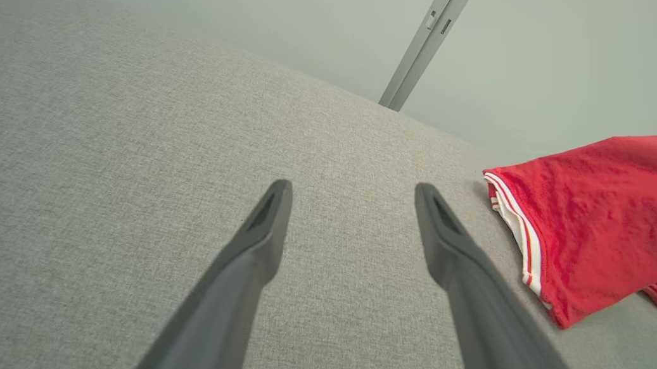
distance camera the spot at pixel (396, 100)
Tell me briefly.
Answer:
794 millimetres, roughly.
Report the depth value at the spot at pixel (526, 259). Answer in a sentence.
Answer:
The camera is 298 millimetres from the spot at pixel (526, 259).
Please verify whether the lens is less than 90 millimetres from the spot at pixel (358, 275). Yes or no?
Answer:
No
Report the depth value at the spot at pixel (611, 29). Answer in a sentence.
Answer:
I'd estimate 655 millimetres.
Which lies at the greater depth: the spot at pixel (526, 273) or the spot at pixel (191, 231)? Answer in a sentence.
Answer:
That's the spot at pixel (526, 273).
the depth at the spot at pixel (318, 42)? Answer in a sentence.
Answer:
It's about 697 millimetres away.
